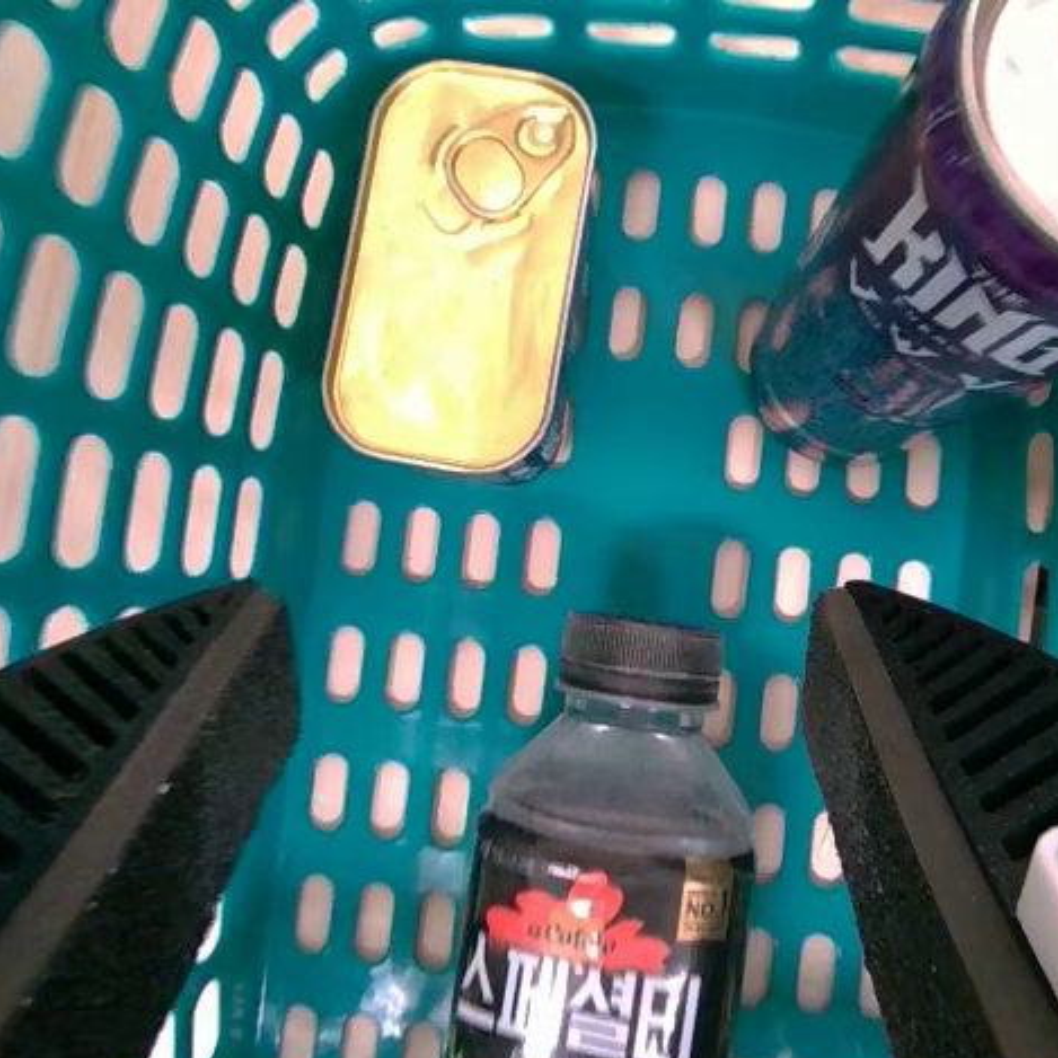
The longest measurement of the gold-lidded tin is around 101mm.
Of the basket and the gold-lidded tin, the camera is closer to the basket.
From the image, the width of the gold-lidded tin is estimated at 58mm.
